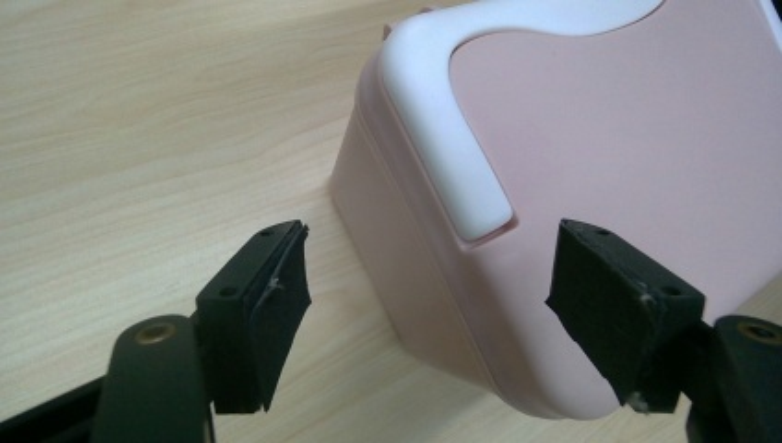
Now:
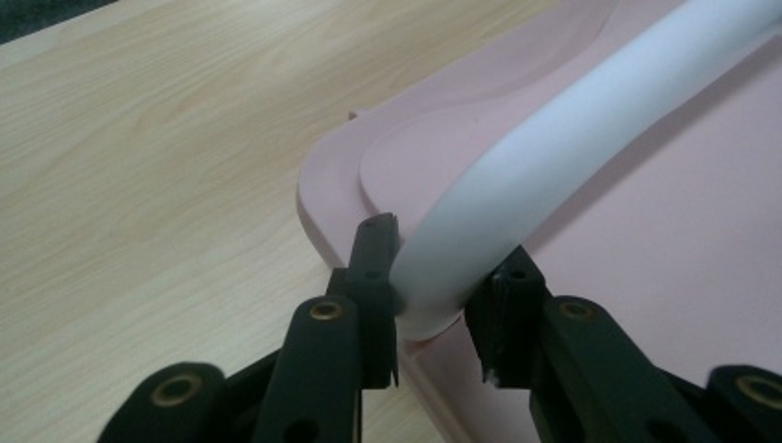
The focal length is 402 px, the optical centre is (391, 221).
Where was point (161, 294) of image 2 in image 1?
[135, 187]
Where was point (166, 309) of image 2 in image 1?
[139, 204]
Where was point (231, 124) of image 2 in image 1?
[240, 27]
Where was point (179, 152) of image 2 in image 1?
[178, 41]
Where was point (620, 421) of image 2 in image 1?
on the gripper
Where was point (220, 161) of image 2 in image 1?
[222, 62]
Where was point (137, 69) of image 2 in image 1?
out of view
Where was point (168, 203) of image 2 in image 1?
[157, 93]
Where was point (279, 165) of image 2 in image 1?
[286, 81]
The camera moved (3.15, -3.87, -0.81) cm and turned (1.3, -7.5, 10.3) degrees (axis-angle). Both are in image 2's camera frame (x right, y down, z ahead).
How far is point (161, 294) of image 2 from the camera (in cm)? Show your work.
Match in image 1: (135, 187)
Lens distortion: small
With the camera's turn undone = (135, 187) rotated by (-1.3, 7.5, -10.3) degrees = (203, 237)
Disparity in y = 237 - 294 = -57 px
Pixels from centre = 237 - 221 = 16 px
Depth = (focal length * move down - pixels from centre * move ahead) / disparity = (402 * (-3.87) - 16 * (-0.81)) / (-57) = (-1555.74 - (-12.96)) / (-57) = -1542.78 / (-57) = 27.1 cm
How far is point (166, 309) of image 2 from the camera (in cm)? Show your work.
Match in image 1: (139, 204)
Lens distortion: small
With the camera's turn undone = (139, 204) rotated by (-1.3, 7.5, -10.3) degrees = (208, 252)
Disparity in y = 252 - 309 = -57 px
Pixels from centre = 252 - 221 = 31 px
Depth = (focal length * move down - pixels from centre * move ahead) / disparity = (402 * (-3.87) - 31 * (-0.81)) / (-57) = (-1555.74 - (-25.11)) / (-57) = -1530.63 / (-57) = 26.9 cm
